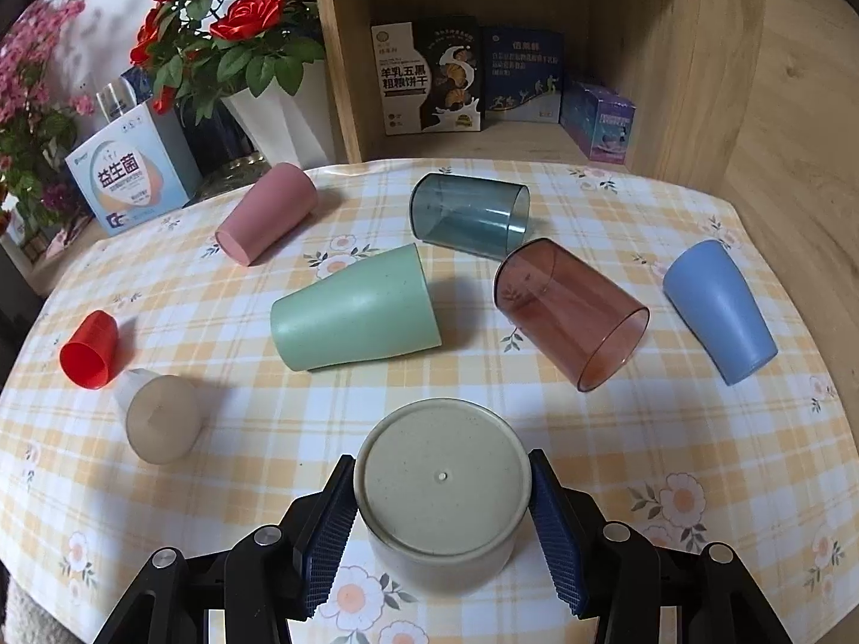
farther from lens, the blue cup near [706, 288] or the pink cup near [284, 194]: pink cup
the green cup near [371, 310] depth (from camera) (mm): 214
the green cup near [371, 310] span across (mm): 59
